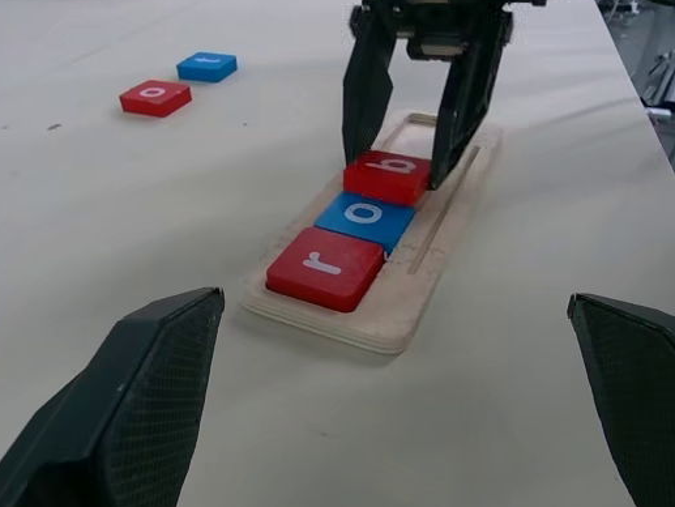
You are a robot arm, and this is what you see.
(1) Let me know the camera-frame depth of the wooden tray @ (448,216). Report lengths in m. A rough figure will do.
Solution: 0.19 metres
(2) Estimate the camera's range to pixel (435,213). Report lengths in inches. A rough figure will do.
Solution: 7 inches
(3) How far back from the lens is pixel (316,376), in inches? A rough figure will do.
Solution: 5 inches
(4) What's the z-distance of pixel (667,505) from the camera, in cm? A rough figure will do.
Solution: 7 centimetres
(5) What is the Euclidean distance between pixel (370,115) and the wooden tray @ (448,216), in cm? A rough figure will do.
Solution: 6 centimetres
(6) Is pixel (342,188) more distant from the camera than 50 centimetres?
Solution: no
